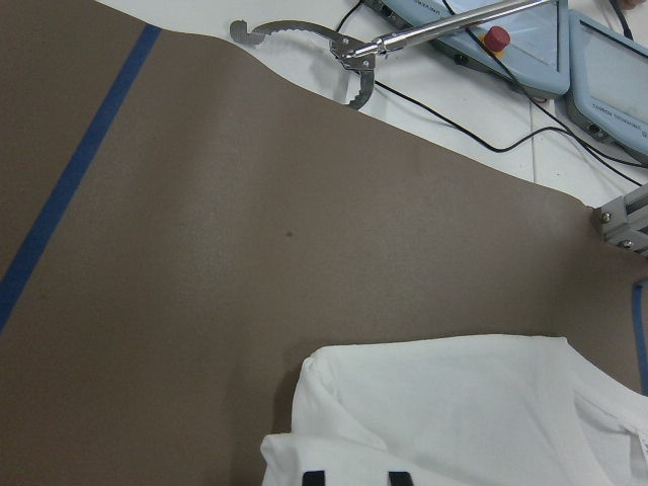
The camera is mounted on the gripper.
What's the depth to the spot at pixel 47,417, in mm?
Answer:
200 mm.
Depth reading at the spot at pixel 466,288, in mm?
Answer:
311 mm.
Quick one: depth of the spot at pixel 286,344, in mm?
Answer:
251 mm.
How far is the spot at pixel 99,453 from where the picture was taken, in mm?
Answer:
201 mm.
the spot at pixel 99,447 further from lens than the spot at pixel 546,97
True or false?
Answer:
False.
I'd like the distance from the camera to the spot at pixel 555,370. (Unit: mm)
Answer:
308 mm.
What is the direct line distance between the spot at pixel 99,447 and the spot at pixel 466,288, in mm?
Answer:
227 mm.
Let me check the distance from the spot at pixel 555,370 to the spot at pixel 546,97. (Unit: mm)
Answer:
431 mm.
